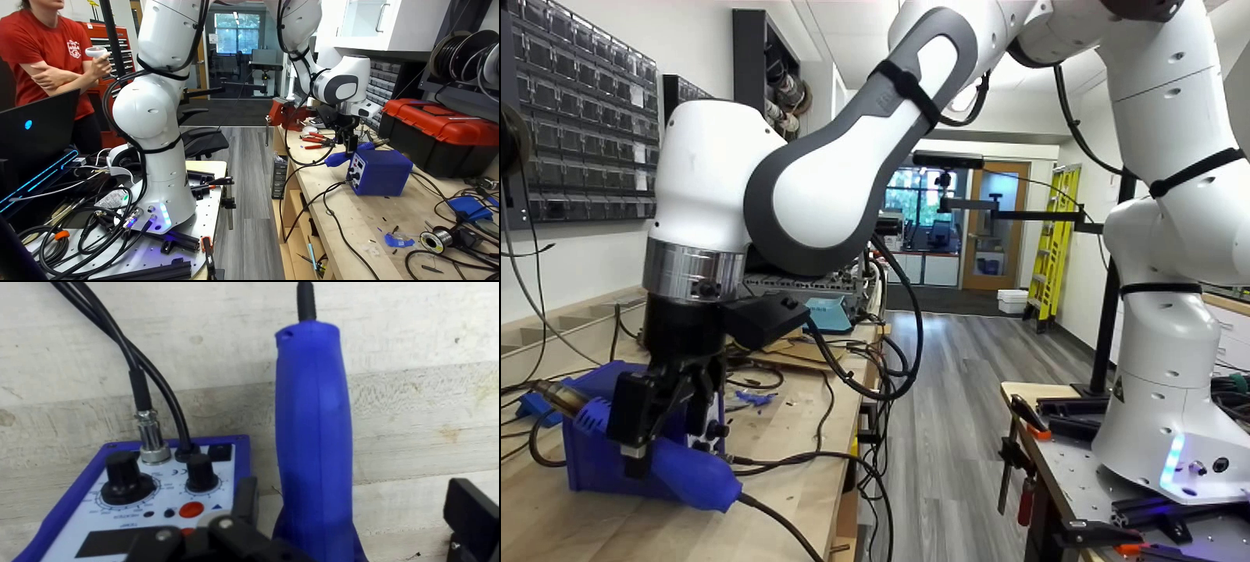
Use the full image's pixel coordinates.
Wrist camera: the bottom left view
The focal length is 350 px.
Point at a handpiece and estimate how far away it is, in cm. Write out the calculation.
Location: (316, 440)
Endpoints: (276, 448), (352, 440)
Size in the image = sqrt((352 - 276)^2 + (448 - 440)^2) = 76 px
True size: about 3.7 cm
Depth = focal length * true size / size in the image = 350 * 3.7 / 76 = 17.0 cm
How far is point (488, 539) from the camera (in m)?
0.128
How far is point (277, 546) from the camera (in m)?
0.095
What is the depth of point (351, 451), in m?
0.170
